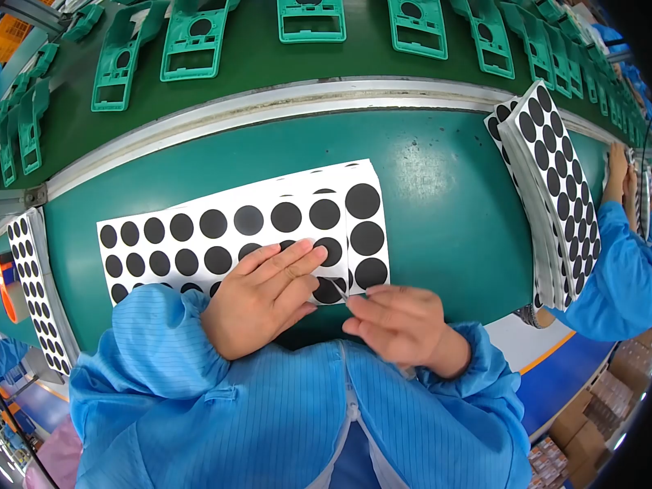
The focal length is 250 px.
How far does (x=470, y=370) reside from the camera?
0.223 metres

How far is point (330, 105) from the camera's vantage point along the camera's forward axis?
0.785 feet

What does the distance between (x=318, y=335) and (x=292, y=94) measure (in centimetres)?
25.8

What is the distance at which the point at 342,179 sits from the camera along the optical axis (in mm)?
242

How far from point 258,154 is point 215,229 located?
9.1 cm

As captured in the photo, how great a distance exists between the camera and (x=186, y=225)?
229 mm

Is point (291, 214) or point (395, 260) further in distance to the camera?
point (395, 260)

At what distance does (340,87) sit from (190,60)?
19.4 centimetres

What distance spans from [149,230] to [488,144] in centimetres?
43.4

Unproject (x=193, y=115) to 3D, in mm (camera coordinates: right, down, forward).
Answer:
(-145, -146, 225)

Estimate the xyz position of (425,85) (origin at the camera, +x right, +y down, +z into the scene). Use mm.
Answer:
(130, -194, 248)

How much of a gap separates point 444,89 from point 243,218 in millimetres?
293

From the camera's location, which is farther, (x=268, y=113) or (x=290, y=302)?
(x=268, y=113)

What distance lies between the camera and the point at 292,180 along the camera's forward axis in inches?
9.57

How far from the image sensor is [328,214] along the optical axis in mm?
242

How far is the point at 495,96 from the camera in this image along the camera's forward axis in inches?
10.20

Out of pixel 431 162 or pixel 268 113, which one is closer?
pixel 268 113

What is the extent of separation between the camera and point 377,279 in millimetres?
259

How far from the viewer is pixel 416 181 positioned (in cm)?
25.9

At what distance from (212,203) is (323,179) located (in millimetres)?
115

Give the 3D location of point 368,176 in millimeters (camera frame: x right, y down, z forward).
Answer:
(44, -68, 243)
